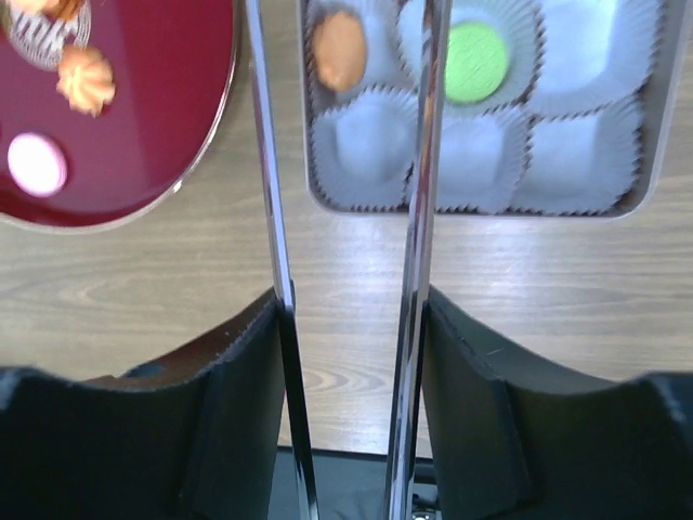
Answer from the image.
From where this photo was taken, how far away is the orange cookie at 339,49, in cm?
about 24.5 cm
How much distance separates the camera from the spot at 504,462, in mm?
about 64 mm
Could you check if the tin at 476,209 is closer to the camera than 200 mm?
no
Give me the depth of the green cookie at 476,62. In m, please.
about 0.248 m
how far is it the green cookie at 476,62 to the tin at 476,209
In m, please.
about 0.086 m
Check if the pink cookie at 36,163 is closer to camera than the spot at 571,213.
no
